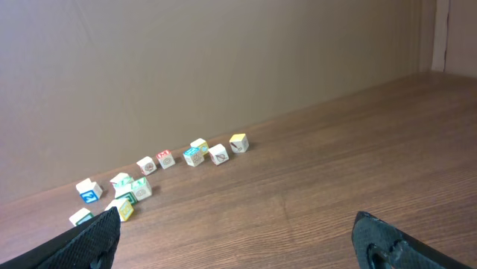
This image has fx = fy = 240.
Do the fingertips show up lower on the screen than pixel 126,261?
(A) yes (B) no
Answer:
B
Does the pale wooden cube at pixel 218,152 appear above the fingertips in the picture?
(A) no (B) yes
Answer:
B
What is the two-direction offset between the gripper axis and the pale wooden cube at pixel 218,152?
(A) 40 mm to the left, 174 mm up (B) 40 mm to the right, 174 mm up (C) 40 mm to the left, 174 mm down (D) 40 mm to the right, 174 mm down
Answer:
C
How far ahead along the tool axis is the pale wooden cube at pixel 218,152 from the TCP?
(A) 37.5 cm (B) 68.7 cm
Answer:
A
